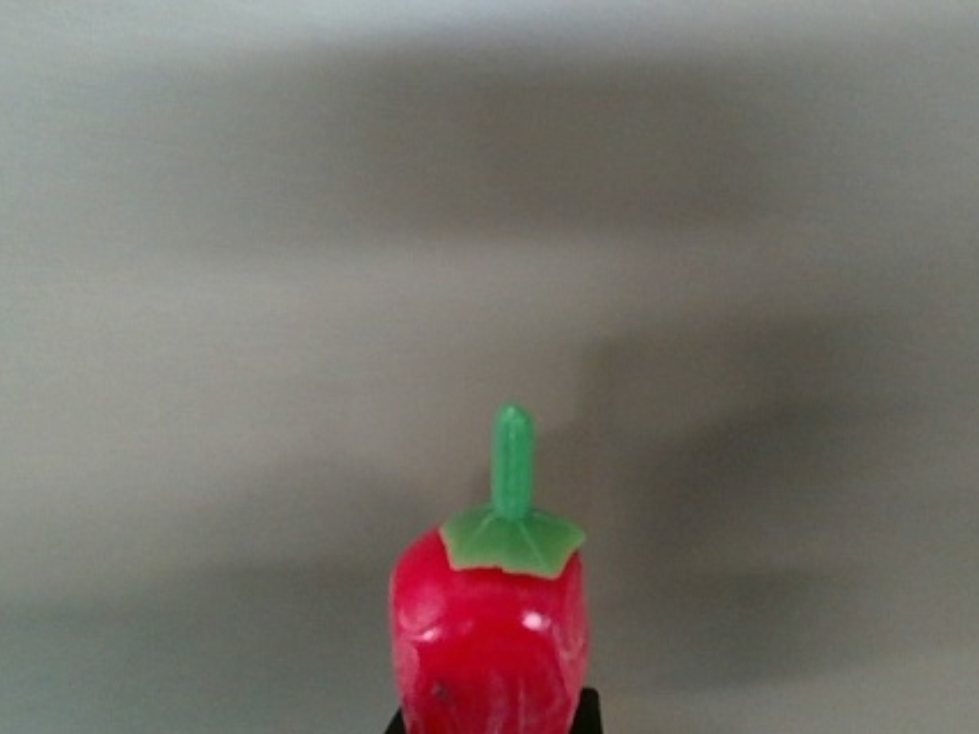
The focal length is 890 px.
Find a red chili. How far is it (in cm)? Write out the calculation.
Location: (487, 590)
Edge pixels: (397, 675), (583, 675)
Span in the image = 583 - 397 = 186 px
Physical span ≈ 2.8 cm
Distance = focal length · physical span / span in the image = 890 · 2.8 / 186 = 13.4 cm
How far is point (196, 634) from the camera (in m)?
0.181
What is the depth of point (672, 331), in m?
0.157
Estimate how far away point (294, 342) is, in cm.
15.6
